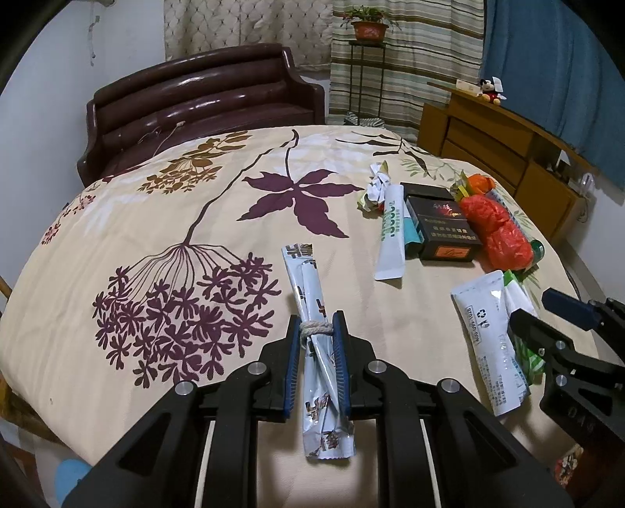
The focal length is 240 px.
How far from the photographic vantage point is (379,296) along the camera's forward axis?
0.16m

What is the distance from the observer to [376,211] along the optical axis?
0.22 metres

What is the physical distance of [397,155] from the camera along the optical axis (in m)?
0.33

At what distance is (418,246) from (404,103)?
225.3 centimetres

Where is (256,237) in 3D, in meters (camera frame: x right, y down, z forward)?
(-0.049, -0.021, 0.194)

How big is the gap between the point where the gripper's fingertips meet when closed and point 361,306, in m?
0.04

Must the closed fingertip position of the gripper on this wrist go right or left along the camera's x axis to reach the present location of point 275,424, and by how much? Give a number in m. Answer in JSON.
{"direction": "left", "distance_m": 0.021}

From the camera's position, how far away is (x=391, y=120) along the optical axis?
1.88m

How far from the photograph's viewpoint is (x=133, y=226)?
0.683 feet

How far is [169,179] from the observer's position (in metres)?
0.28

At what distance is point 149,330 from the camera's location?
131mm

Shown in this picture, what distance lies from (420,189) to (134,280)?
0.28 metres

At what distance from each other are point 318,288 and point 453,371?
9.8 cm

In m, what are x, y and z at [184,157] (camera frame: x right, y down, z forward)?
(-0.231, -0.184, 0.346)

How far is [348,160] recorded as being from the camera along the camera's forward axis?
297 millimetres

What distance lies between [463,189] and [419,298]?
14.8 cm

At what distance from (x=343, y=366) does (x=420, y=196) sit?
0.18 meters

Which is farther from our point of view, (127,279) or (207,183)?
(207,183)

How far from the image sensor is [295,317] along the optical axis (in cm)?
11.1

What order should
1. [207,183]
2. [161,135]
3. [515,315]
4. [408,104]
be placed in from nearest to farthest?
[515,315] → [207,183] → [161,135] → [408,104]

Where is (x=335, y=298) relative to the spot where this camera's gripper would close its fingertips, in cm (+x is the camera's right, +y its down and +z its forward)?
(1.3, -1.1, 2.6)

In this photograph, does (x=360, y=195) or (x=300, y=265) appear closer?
(x=300, y=265)

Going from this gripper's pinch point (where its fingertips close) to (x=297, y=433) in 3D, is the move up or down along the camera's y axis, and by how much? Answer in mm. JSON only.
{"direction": "down", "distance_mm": 51}

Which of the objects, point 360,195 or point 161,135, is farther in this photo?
point 161,135

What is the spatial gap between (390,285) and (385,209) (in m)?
0.07

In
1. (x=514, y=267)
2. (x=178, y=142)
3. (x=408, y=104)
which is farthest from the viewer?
(x=408, y=104)

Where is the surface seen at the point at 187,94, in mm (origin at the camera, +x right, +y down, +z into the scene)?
(-1064, -1390, 1400)
